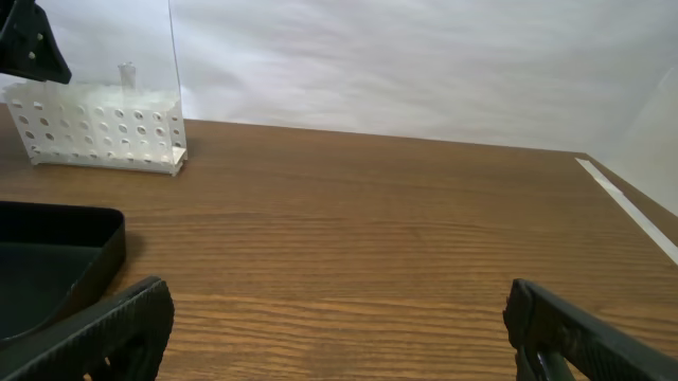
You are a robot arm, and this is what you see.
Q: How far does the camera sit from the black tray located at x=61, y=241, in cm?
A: The camera is 32.1 cm from the black tray located at x=61, y=241.
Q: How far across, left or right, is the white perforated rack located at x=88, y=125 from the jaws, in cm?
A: Probably 32.0 cm left.
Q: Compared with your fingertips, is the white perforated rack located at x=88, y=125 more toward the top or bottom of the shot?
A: The white perforated rack located at x=88, y=125 is nearer the top of the shot than the fingertips.
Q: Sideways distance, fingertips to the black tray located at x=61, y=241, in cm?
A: That's 27.1 cm left.
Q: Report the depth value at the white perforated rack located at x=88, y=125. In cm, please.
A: Estimated at 41.0 cm.
